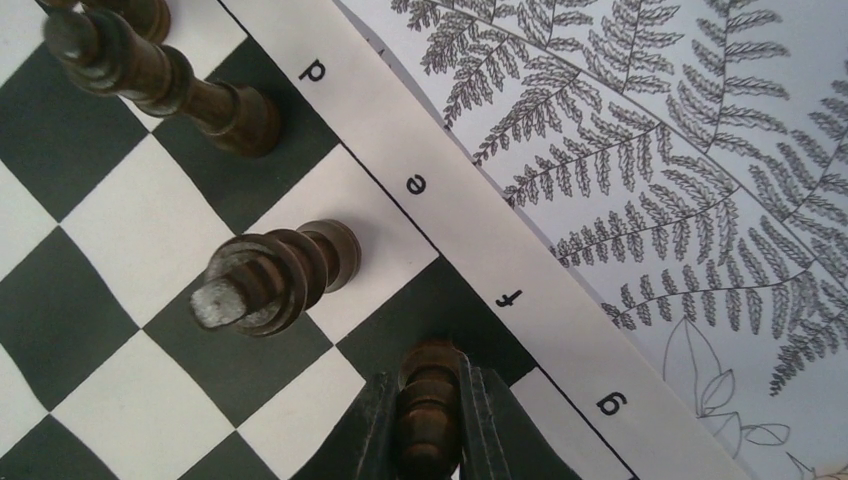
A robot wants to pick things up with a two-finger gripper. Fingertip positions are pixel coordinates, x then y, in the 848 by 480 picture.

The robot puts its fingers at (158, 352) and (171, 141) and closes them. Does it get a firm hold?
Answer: No

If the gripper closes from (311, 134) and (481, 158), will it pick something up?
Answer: No

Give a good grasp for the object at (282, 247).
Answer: [[293, 172], [310, 361]]

